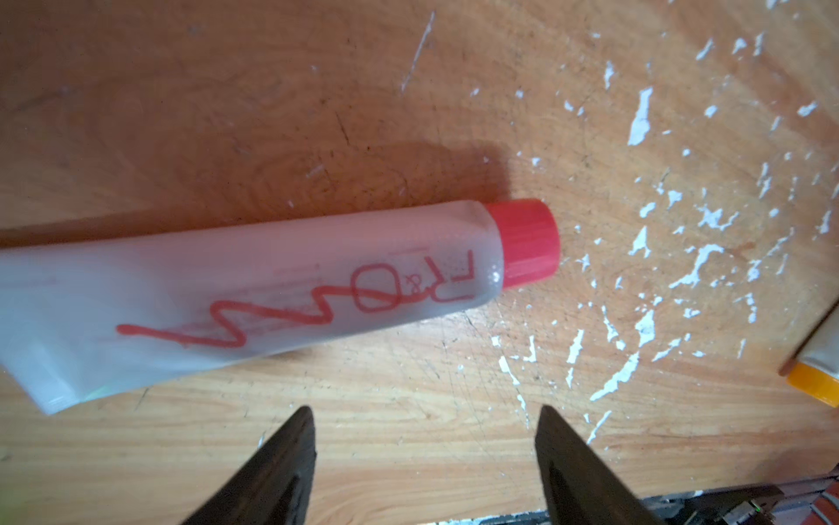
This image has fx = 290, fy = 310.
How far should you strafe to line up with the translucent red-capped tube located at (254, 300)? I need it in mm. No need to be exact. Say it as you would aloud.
Forty-two millimetres left.
